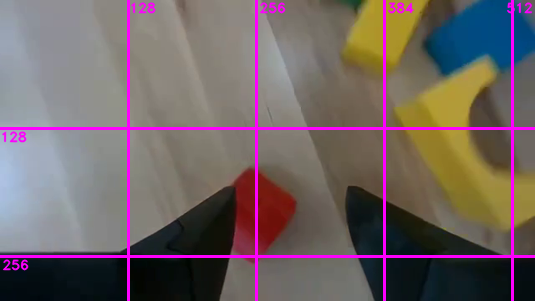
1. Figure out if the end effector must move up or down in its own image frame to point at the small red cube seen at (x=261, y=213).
down
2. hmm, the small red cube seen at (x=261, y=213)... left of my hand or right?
left
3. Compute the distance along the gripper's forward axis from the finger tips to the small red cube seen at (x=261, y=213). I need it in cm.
1.1
